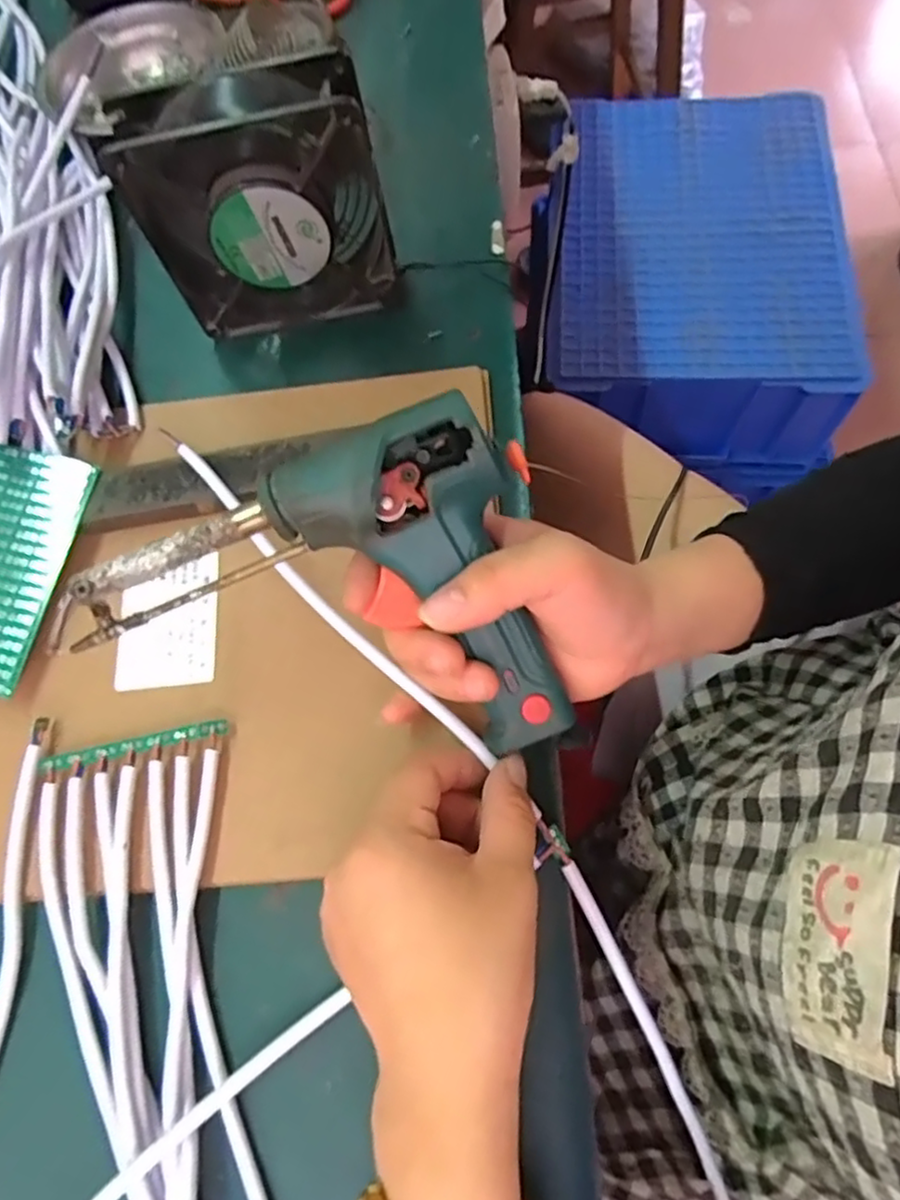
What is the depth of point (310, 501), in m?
0.259
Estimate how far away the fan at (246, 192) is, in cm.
35.3
